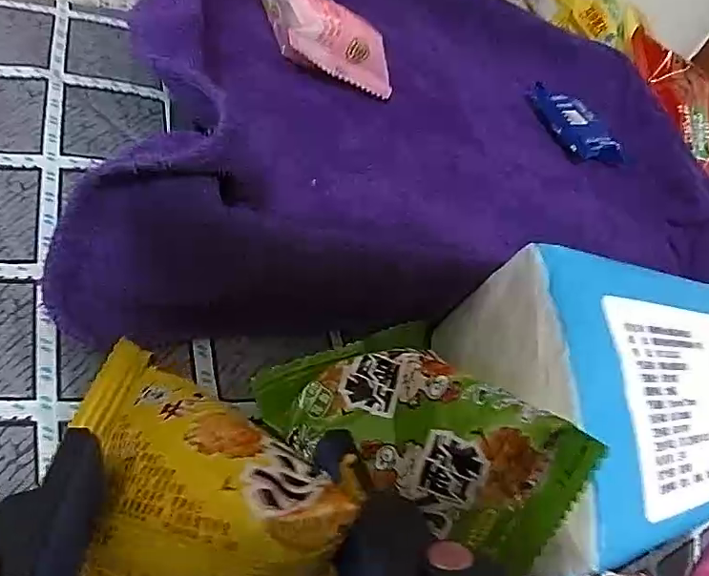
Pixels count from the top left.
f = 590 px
Question: Please report the distance between the lens and point (x=658, y=341). Answer in millimetres. No need to be exact. Number only.
Answer: 163

Question: Please report the distance between the lens and point (x=307, y=249). Answer in millimetres. No need to be exact. Number only.
Answer: 144

Question: Please report the distance between the lens and point (x=144, y=74). Answer in millimetres. No need to be exact. Number only.
Answer: 194

Question: Please report the distance between the lens and point (x=316, y=464). Answer in millimetres. No need to be exact. Number only.
Answer: 108

Question: Please report the distance between the lens and point (x=302, y=508). Answer in millimetres. No need to be exact. Number only.
Answer: 92

Question: Please report the distance between the lens and point (x=351, y=505). Answer in millimetres. No need to be exact. Number only.
Answer: 94

